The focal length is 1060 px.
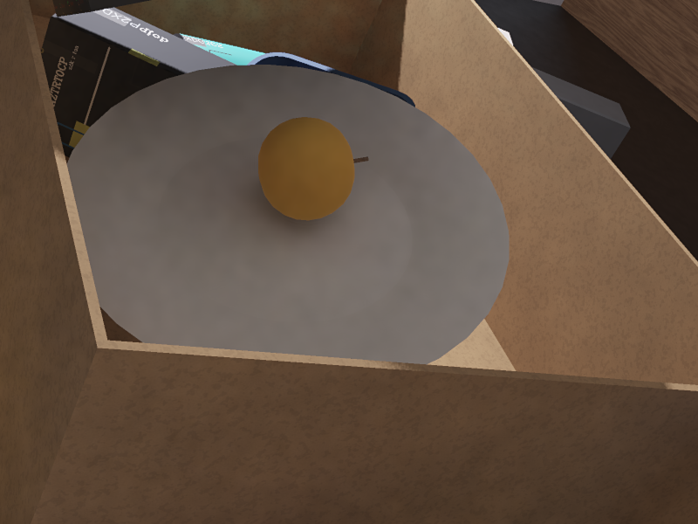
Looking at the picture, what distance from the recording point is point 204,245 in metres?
0.611

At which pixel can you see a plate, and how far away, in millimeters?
[269, 268], 608 millimeters

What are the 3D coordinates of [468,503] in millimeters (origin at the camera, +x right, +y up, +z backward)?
(60, -121, -531)

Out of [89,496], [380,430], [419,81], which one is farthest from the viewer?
[419,81]

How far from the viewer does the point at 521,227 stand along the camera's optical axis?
806mm

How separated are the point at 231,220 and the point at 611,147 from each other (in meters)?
1.817

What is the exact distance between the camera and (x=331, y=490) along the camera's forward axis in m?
0.485

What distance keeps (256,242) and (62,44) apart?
22.5cm

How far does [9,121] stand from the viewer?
55.5 cm

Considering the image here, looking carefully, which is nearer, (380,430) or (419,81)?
(380,430)

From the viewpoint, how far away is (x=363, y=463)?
1.572 ft

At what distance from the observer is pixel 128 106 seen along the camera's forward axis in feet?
2.167

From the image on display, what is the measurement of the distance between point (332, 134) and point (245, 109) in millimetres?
103

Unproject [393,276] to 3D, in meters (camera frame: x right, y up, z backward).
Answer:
(0.026, -0.008, -0.619)

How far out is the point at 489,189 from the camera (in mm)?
661

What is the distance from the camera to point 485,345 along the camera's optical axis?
2.635ft

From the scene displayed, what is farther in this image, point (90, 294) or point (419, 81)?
point (419, 81)

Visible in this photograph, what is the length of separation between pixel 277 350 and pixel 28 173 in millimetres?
155
